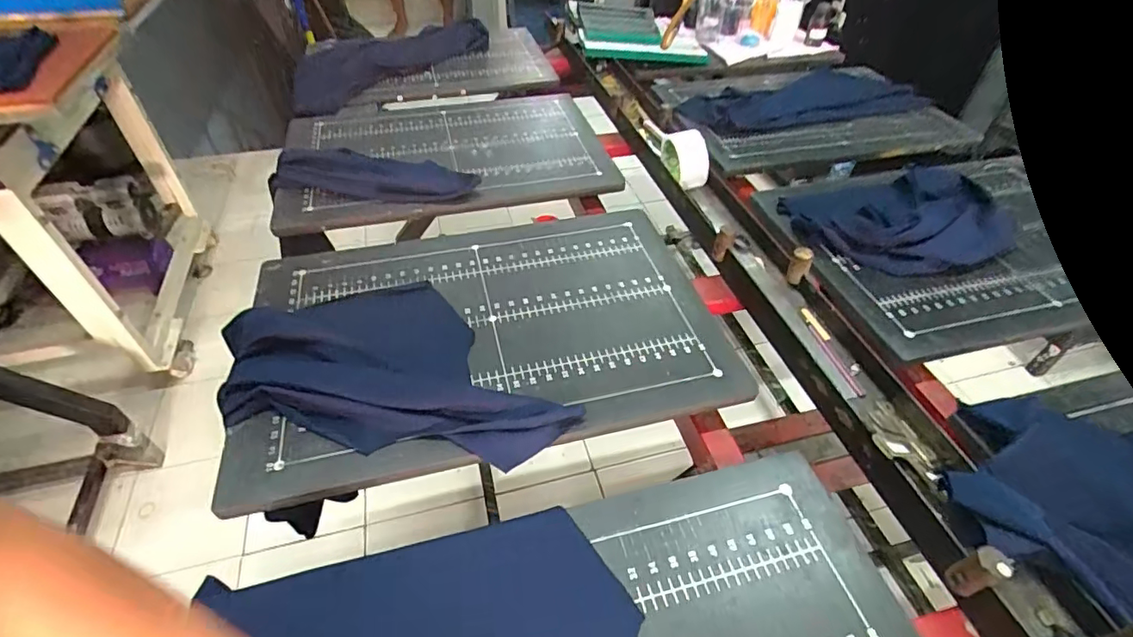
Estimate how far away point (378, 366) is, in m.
0.61
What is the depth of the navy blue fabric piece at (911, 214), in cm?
84.2
